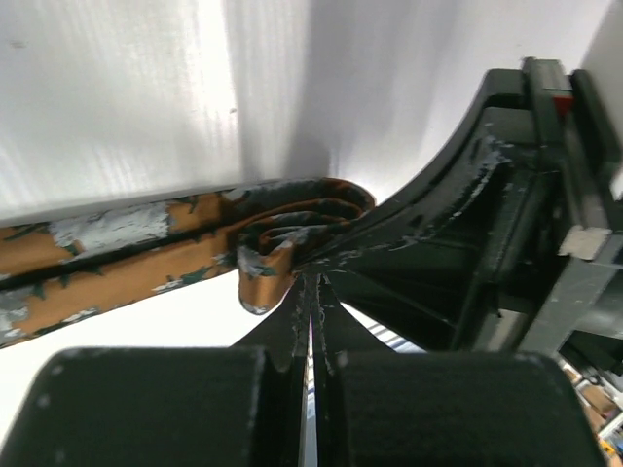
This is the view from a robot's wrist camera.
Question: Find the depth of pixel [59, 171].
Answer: roughly 13.4 centimetres

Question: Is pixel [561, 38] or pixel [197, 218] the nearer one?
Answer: pixel [197, 218]

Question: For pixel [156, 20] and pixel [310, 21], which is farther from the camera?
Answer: pixel [310, 21]

